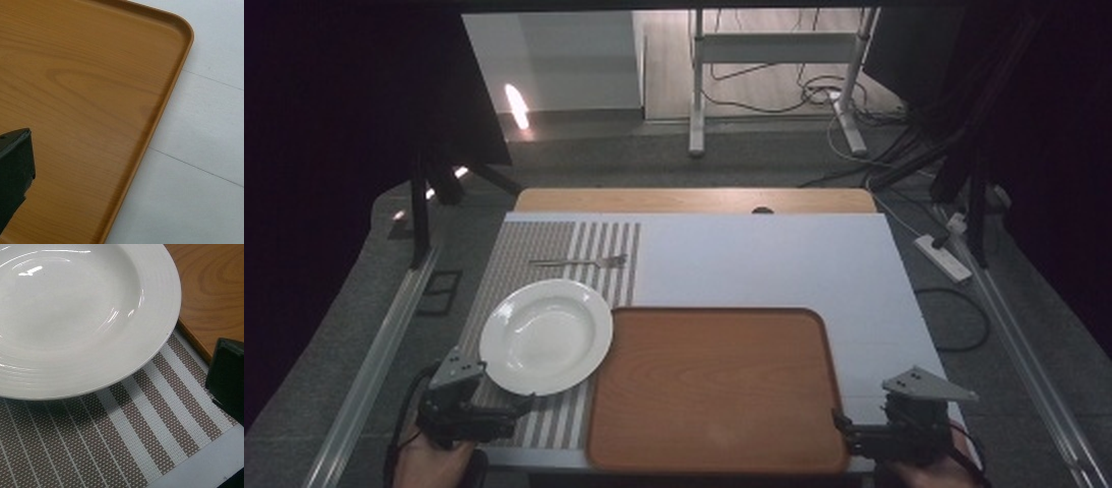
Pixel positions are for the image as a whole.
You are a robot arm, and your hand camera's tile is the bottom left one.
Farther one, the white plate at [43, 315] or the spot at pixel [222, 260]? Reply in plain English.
Comparing how far the white plate at [43, 315] and the spot at pixel [222, 260] are from the camera, the farther is the spot at pixel [222, 260].
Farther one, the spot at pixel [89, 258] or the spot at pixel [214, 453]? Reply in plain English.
Comparing how far the spot at pixel [89, 258] and the spot at pixel [214, 453] are from the camera, the farther is the spot at pixel [89, 258].
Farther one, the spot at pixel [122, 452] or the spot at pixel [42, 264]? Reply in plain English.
Comparing how far the spot at pixel [122, 452] and the spot at pixel [42, 264] are from the camera, the farther is the spot at pixel [42, 264].
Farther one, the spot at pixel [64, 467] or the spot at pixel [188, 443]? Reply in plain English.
Comparing how far the spot at pixel [64, 467] and the spot at pixel [188, 443] are from the camera, the farther is the spot at pixel [188, 443].
